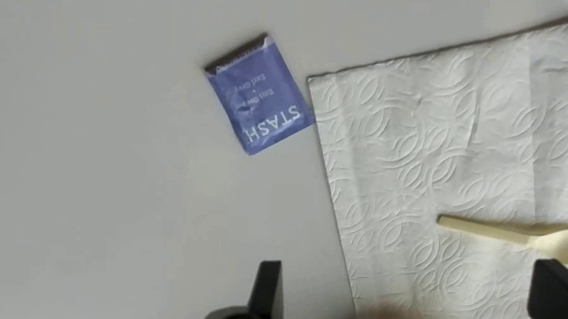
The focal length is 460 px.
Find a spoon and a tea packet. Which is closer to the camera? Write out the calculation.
Spoon: pixel (521, 237), depth ≈ 41.6 cm
Tea packet: pixel (261, 97), depth ≈ 37.2 cm
Depths: 37.2 < 41.6
Closer to the camera: tea packet
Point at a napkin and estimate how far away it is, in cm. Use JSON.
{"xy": [451, 137], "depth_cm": 39.1}
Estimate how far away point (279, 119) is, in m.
0.380
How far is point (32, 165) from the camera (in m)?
0.394
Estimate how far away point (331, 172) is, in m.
0.400
